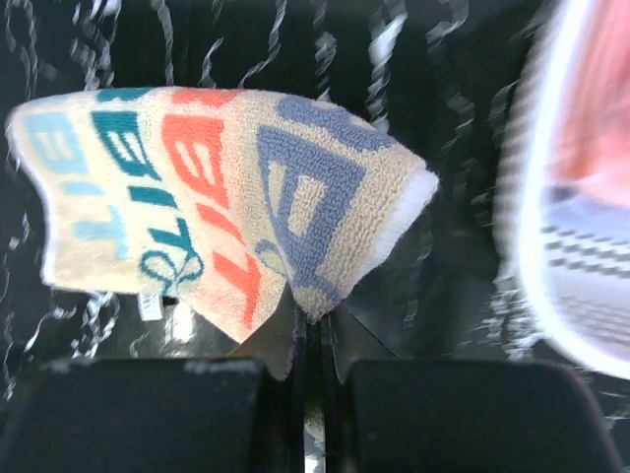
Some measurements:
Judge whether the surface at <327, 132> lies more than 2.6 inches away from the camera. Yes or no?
Yes.
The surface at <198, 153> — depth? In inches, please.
Looks like 6.1 inches.
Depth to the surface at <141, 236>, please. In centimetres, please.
The depth is 22.1 centimetres.
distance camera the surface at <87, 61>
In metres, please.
0.247 metres from the camera.
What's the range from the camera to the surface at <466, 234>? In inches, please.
Looks like 10.2 inches.
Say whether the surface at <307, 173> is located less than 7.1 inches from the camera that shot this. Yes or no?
Yes.
